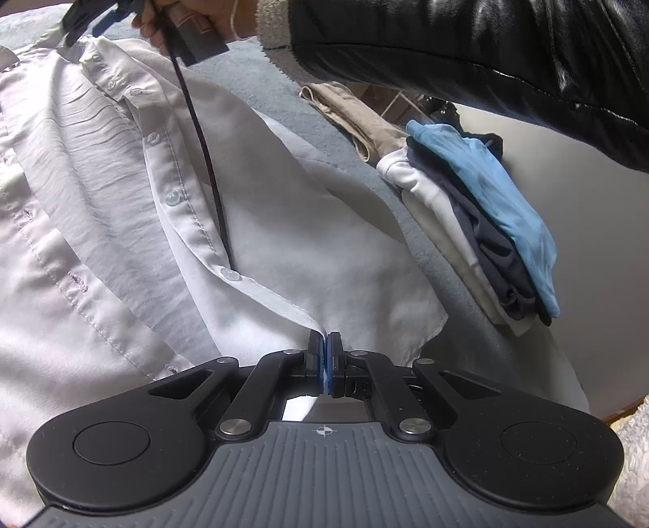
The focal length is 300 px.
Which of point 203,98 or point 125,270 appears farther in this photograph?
point 203,98

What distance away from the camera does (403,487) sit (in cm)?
4.3

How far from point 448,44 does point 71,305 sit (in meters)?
0.268

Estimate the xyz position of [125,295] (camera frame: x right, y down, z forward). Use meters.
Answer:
(-0.107, 0.015, 0.133)

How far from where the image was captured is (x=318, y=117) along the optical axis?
1.379ft

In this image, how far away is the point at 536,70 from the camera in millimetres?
127

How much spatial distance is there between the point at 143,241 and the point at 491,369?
1.131 feet

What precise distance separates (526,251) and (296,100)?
38.8 cm

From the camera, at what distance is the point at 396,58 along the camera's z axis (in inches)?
6.59

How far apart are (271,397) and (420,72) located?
210 mm

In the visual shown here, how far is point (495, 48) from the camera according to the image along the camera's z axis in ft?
0.438

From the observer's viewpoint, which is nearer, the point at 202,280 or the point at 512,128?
the point at 202,280

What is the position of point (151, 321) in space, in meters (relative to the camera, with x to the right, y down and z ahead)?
(-0.092, 0.028, 0.136)

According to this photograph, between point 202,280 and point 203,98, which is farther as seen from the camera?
point 203,98

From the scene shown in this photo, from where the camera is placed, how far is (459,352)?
0.886ft

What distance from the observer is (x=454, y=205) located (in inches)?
13.26

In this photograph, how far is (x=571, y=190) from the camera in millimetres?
969
